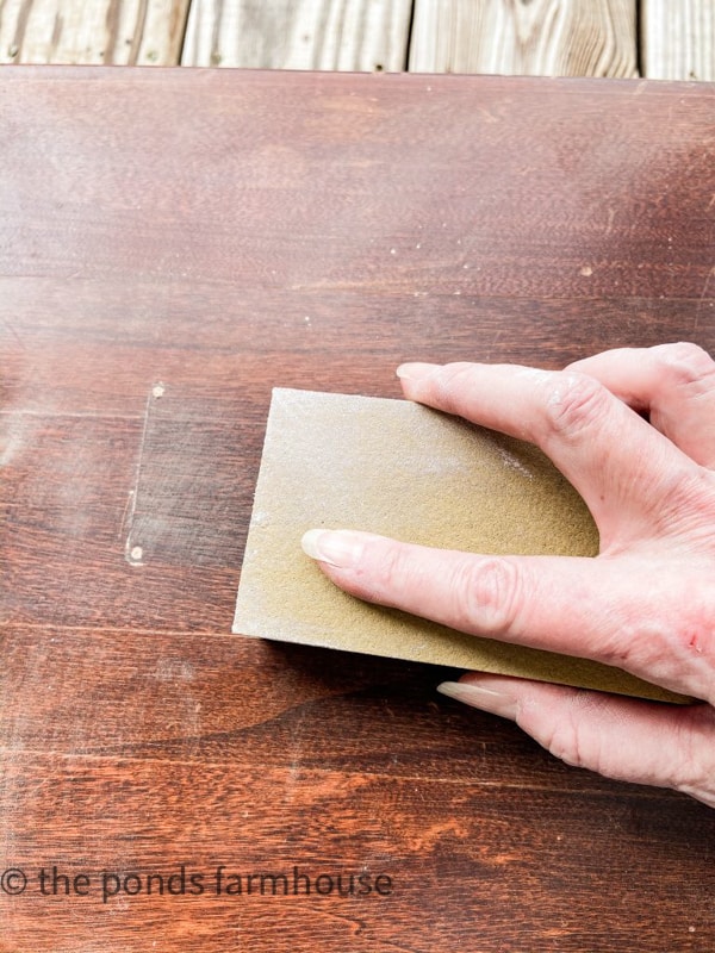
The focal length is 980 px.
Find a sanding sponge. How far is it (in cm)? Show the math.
Pixel: (412, 506)
Opposite edges: (259, 478), (681, 699)
Size in the image = sqrt((681 - 259)**2 + (699 - 478)**2) = 476 px
Actual size ~ 12.7 cm
Distance from the camera = focal length * actual size / size in the image = 980 * 12.7 / 476 = 26.1 cm
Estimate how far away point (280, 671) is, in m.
0.28
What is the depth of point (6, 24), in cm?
34.4
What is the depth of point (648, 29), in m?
0.35
